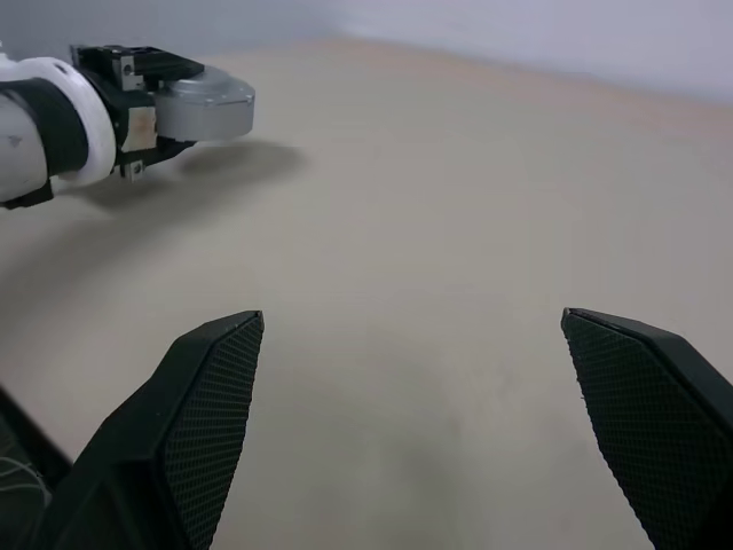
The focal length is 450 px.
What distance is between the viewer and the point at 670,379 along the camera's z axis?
68mm

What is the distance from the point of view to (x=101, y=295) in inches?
8.88

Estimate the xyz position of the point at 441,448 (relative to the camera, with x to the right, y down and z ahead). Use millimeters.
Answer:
(28, 61, 157)

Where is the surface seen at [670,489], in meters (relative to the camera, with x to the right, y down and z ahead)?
(0.047, 0.032, 0.067)

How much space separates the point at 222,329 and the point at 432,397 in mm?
111

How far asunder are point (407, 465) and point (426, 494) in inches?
0.47

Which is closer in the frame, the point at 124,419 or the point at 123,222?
the point at 124,419

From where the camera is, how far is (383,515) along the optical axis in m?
0.14

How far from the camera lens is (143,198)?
298 millimetres

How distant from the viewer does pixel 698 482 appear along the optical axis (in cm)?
6.2

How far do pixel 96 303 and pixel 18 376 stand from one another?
47 mm

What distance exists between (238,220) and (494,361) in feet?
0.57

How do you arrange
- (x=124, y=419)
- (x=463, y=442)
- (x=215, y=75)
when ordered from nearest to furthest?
(x=124, y=419)
(x=463, y=442)
(x=215, y=75)

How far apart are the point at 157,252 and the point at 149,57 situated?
113mm

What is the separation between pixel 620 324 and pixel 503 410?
3.63 inches

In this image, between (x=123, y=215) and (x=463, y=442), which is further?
(x=123, y=215)

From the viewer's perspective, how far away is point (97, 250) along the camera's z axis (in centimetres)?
25.3

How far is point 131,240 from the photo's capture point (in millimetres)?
261

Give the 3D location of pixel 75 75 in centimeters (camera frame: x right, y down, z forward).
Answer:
(-14.6, -10.2, 22.9)

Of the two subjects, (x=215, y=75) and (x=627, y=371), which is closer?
(x=627, y=371)

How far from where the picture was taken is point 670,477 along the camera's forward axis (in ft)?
0.22

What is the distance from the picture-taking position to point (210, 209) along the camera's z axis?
29.0 centimetres

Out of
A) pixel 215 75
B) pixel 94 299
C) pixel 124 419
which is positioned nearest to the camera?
pixel 124 419
